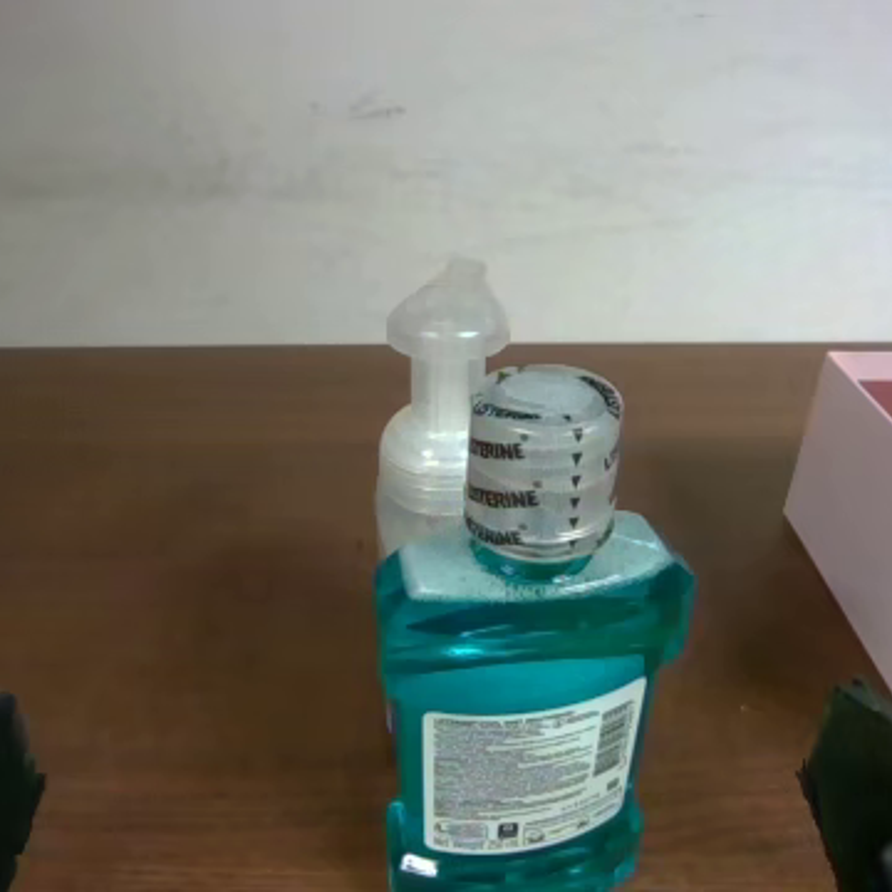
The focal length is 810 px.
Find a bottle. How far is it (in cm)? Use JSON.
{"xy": [533, 603], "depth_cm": 17.4}
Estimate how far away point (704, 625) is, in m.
0.35
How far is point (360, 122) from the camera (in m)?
0.54
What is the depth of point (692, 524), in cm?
41.5
